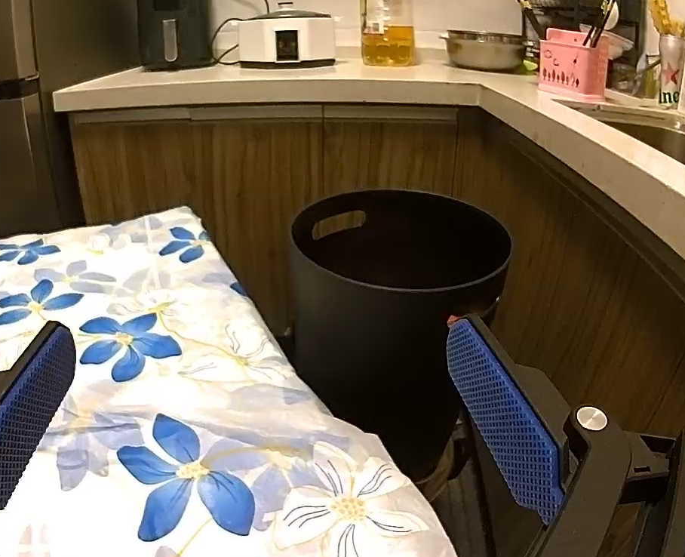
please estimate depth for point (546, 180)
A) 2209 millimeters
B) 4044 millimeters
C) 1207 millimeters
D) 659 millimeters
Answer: D
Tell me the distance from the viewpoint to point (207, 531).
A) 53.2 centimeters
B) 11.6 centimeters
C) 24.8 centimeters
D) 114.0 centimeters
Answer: C
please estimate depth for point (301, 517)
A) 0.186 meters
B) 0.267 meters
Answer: B
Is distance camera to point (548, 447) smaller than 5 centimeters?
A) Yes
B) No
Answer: B
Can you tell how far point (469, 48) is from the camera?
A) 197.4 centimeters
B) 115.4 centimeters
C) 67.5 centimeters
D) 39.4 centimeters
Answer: B
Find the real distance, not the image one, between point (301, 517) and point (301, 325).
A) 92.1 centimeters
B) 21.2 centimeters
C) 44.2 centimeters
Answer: B
